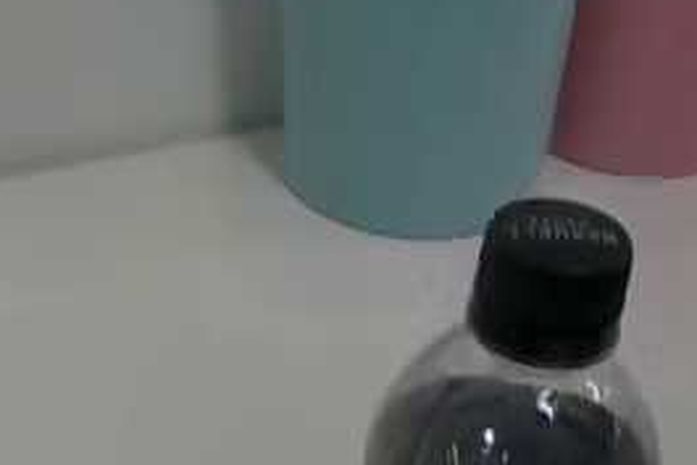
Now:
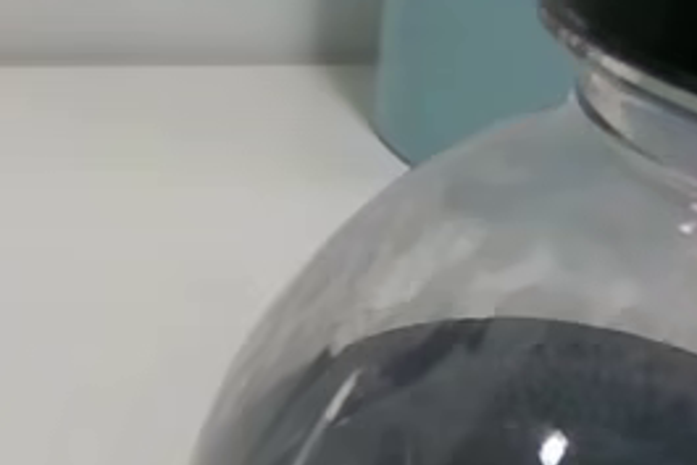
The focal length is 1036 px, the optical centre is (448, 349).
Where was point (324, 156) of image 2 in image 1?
[256, 214]
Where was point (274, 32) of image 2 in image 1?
[191, 114]
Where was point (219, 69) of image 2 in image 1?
[154, 151]
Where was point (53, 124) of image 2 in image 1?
[50, 222]
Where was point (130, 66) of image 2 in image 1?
[85, 159]
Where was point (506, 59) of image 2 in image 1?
[380, 133]
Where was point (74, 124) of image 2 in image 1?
[65, 219]
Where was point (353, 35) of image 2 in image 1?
[251, 106]
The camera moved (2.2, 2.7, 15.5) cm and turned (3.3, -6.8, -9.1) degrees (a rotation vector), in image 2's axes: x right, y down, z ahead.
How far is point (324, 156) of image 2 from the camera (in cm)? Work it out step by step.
Match in image 1: (256, 214)
Lens distortion: small
With the camera's turn undone = (256, 214) rotated by (-3.3, 6.8, 9.1) degrees = (400, 257)
Parallax in y = 257 − 156 = 101 px
Pixels from centre = 257 − 349 = -92 px
Depth = (focal length × move down − pixels from centre × move ahead) / parallax = (1036 × 2.7 − (-92) × 15.5) / 101 = (2797.2 − (-1426)) / 101 = 4223.2 / 101 = 41.8 cm
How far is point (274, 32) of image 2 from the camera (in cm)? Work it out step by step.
Match in image 1: (191, 114)
Lens distortion: small
With the camera's turn undone = (191, 114) rotated by (-3.3, 6.8, 9.1) degrees = (354, 153)
Parallax in y = 153 − 32 = 121 px
Pixels from centre = 153 − 349 = -196 px
Depth = (focal length × move down − pixels from centre × move ahead) / parallax = (1036 × 2.7 − (-196) × 15.5) / 121 = (2797.2 − (-3038)) / 121 = 5835.2 / 121 = 48.2 cm
